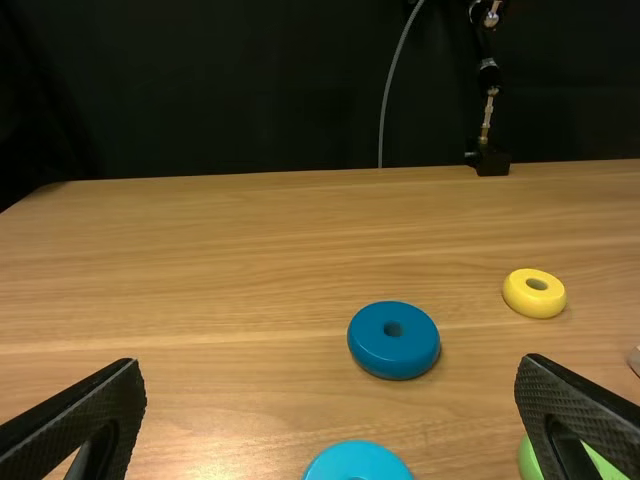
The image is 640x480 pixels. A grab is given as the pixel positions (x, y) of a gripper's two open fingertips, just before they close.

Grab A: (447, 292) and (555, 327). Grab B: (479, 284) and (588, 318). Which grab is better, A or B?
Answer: B

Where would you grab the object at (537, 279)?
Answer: [[489, 286], [577, 314]]

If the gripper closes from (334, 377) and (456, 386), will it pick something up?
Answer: No

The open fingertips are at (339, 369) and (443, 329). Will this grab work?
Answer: Yes

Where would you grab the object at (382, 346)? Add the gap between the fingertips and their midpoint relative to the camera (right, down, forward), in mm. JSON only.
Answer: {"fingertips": [[334, 337], [452, 353]], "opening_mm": 88, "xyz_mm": [51, 80, 291]}

